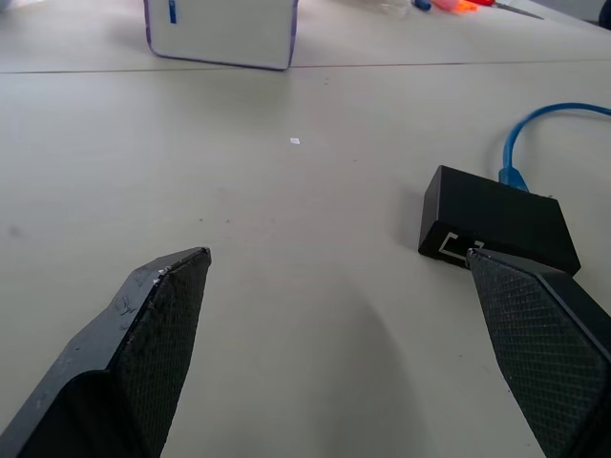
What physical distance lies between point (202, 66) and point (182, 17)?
0.103ft

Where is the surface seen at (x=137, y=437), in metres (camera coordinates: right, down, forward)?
(-0.028, 0.034, 0.062)

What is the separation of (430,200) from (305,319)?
86 millimetres

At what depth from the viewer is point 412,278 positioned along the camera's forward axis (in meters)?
0.150

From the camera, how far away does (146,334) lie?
0.212 feet

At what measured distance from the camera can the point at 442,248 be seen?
0.505 feet

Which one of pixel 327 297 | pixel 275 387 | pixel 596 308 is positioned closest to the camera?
pixel 596 308

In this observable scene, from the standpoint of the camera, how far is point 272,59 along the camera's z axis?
26.2cm

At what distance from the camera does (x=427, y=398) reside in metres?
0.112

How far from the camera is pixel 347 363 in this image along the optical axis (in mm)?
117

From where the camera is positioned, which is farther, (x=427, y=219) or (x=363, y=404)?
(x=427, y=219)

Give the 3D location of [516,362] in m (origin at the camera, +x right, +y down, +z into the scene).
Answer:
(0.043, 0.026, 0.076)

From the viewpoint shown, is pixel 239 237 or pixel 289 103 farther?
pixel 289 103

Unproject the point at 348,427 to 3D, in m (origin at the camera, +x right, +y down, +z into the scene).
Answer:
(0.012, 0.054, 0.104)

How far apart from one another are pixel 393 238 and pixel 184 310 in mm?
106

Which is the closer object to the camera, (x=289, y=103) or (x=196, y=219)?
(x=196, y=219)

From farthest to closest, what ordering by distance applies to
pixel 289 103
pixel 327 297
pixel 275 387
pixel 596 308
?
pixel 289 103
pixel 327 297
pixel 275 387
pixel 596 308

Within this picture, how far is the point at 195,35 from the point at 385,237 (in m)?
0.190

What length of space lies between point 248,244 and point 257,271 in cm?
1.4

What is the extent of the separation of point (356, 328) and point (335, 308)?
0.010 metres

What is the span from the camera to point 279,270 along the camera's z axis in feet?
0.458

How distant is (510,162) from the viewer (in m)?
0.210

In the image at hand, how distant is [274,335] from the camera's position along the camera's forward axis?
119 millimetres
